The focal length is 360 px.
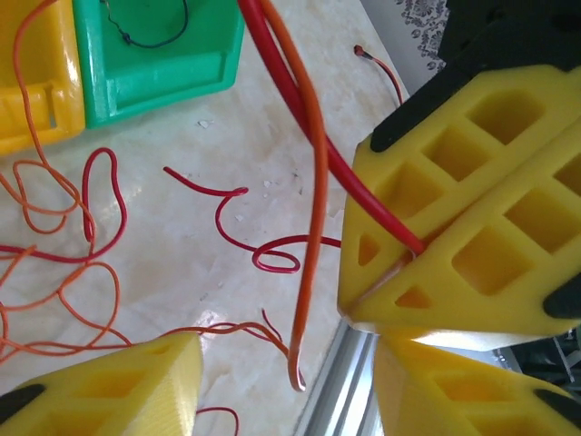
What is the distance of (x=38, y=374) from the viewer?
169mm

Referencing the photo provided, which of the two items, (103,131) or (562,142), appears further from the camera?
(103,131)

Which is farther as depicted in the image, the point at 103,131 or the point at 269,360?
the point at 269,360

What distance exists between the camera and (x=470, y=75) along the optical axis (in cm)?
7.5

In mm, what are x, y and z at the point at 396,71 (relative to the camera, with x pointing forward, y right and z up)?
(607, 191, 256)

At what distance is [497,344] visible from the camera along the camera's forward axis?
73 millimetres

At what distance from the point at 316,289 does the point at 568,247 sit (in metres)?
0.27

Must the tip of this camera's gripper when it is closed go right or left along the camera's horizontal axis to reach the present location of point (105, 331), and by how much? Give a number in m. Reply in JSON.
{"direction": "left", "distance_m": 0.098}

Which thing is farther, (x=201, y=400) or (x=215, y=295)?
(x=215, y=295)

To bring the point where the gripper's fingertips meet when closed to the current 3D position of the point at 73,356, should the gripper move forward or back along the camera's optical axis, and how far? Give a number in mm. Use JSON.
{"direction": "forward", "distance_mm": 87}

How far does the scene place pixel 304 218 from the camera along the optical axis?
0.34m

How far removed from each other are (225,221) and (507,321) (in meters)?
0.23

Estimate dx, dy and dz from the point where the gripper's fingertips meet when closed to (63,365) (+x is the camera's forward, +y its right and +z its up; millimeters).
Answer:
(83, -111, -38)

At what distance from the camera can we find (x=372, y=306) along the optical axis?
7.3cm

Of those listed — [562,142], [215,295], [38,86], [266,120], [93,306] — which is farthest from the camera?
[266,120]

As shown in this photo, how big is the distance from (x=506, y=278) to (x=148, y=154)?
22.2 centimetres

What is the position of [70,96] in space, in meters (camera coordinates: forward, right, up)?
(0.164, -0.100, 0.058)

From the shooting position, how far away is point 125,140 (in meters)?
0.23

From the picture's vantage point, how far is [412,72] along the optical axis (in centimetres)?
62.5

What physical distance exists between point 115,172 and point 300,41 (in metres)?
0.28

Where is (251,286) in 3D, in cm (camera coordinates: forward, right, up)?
(27.3, -2.5, -5.0)

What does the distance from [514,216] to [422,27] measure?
0.62 meters

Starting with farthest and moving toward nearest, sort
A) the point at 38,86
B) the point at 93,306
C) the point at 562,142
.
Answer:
1. the point at 93,306
2. the point at 38,86
3. the point at 562,142

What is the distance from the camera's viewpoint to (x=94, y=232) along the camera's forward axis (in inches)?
7.90

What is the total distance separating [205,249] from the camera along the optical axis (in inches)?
9.92

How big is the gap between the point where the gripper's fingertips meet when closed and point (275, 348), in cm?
19.2

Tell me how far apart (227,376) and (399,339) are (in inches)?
7.29
